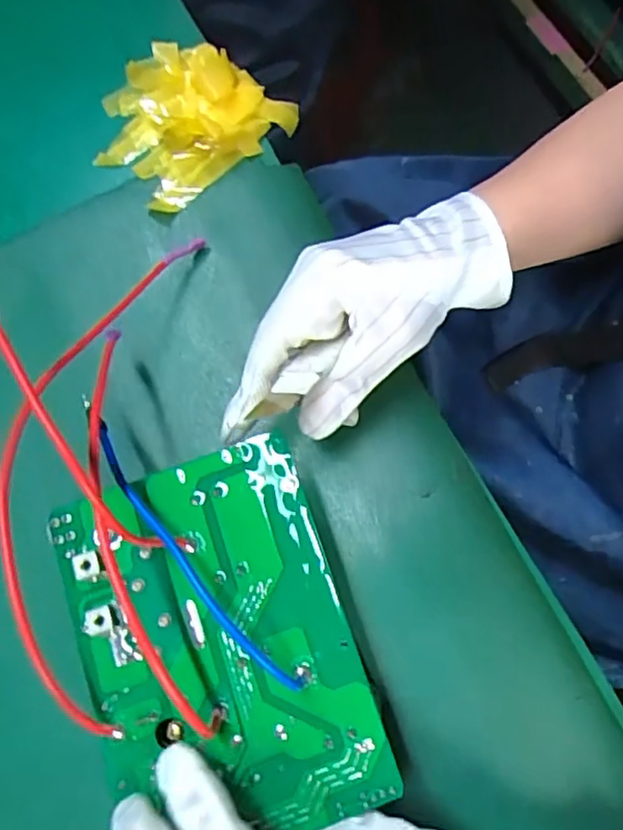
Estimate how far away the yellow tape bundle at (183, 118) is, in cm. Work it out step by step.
Endpoints: (129, 62), (254, 156)
Real span ≈ 9.5 cm
Apparent span = sqrt((254 - 129)^2 + (156 - 62)^2) = 156 px
Focal length ≈ 620 px
Distance from the camera = focal length * real span / apparent span = 620 * 9.5 / 156 = 37.8 cm
